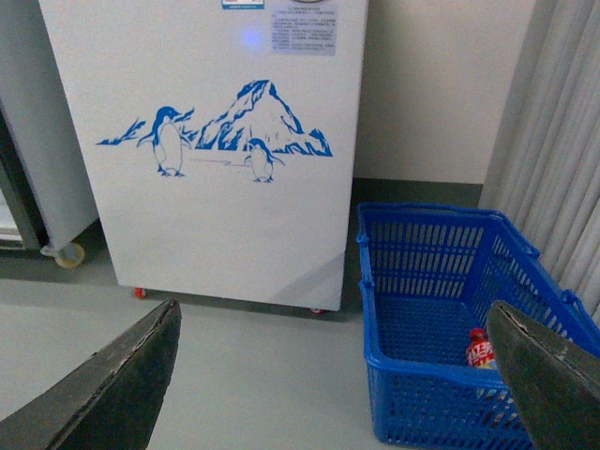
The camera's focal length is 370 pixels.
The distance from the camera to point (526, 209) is 0.87 m.
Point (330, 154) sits 0.65 m from the camera.
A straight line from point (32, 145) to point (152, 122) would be 0.27 m long.
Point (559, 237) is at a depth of 0.73 m.
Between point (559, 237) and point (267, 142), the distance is 0.60 m.
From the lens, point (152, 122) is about 0.66 m away.
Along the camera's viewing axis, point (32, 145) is 0.72 m out.
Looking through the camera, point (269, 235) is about 0.75 m away.
